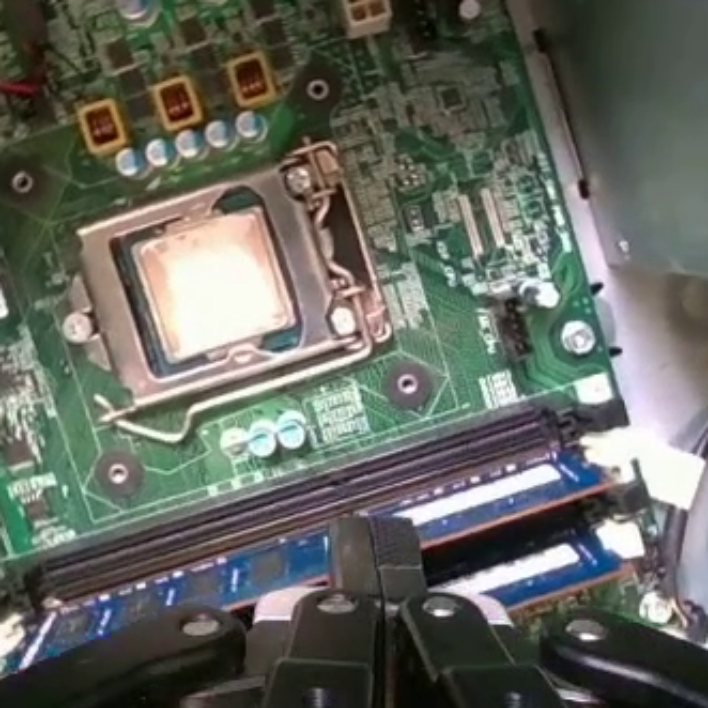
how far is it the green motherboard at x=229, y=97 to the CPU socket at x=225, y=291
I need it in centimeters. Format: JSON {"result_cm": 4.7}
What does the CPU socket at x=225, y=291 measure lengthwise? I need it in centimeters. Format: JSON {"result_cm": 7.3}
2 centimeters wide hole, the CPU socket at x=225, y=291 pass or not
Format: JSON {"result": false}
